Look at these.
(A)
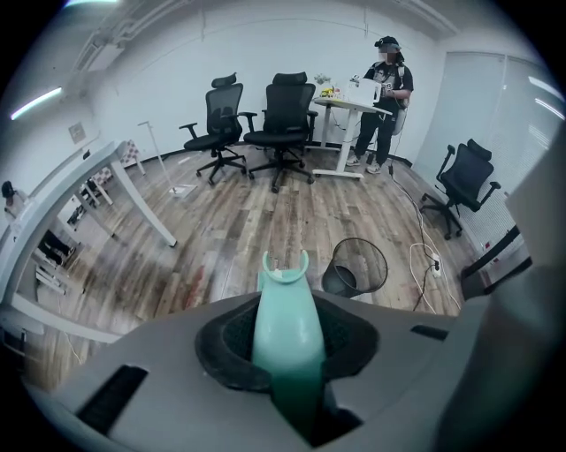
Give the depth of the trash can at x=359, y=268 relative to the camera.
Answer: About 2.3 feet
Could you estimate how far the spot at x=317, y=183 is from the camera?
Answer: About 4.3 feet
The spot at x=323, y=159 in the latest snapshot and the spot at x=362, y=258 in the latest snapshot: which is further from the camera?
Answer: The spot at x=323, y=159 in the latest snapshot
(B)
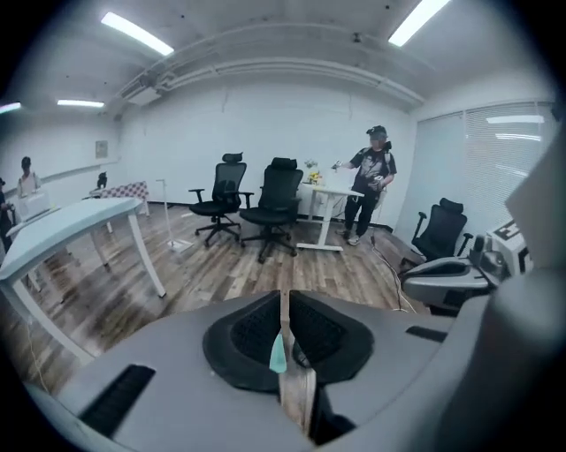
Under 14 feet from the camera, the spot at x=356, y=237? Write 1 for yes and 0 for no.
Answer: 1
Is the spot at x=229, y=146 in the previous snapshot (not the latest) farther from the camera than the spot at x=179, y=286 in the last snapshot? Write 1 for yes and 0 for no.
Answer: 1
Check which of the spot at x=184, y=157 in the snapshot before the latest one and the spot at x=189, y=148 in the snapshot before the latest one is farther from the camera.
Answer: The spot at x=184, y=157 in the snapshot before the latest one
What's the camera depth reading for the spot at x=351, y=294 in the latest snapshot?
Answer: About 3.3 feet
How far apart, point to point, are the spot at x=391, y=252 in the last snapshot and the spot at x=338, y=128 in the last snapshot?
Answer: About 7.6 feet
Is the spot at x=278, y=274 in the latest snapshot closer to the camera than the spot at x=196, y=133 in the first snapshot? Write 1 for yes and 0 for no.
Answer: 1
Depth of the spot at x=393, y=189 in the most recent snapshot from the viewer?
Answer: About 7.3 feet
